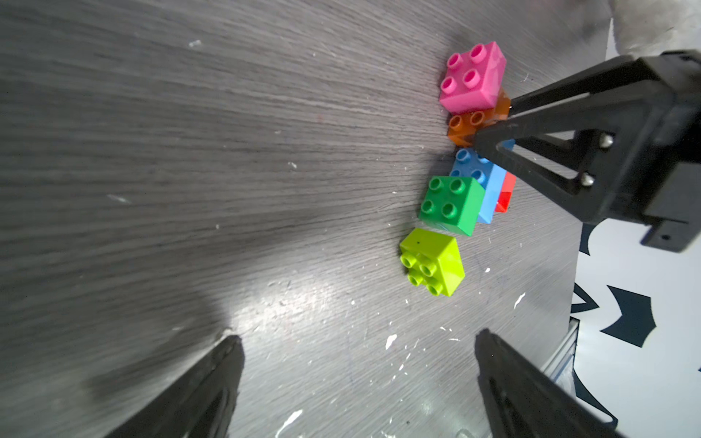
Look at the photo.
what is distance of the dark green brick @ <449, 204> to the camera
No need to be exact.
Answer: Roughly 15 centimeters.
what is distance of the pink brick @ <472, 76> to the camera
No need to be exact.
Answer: Roughly 15 centimeters.
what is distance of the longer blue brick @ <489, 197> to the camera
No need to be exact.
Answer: Roughly 17 centimeters.
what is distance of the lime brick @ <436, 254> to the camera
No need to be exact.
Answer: Roughly 14 centimeters.
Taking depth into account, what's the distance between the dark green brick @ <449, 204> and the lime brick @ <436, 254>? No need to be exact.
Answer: Looks like 3 centimeters.
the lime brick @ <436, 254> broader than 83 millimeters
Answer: no
